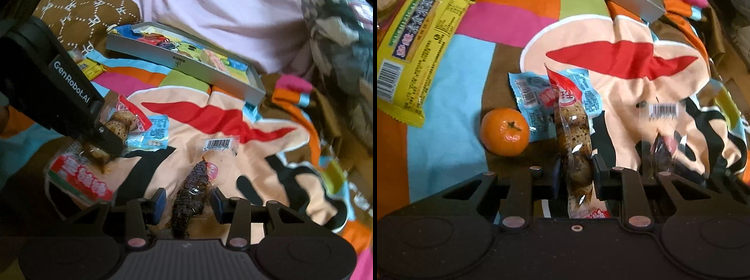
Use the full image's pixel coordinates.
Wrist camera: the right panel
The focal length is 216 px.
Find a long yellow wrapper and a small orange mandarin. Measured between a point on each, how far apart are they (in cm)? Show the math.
Long yellow wrapper: pixel (409, 54), depth ≈ 10.7 cm
Small orange mandarin: pixel (504, 131), depth ≈ 13.8 cm
Difference across the image ≈ 8.0 cm
Depth difference = 13.8 - 10.7 = 3.1 cm
Distance = √(difference across the image² + depth difference²) = √(8.0² + 3.1²) = 8.6 cm
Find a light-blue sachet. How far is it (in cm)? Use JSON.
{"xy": [532, 101], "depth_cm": 17.7}
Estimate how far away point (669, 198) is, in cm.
7.2
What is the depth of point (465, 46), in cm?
14.5
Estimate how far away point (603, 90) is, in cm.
24.7
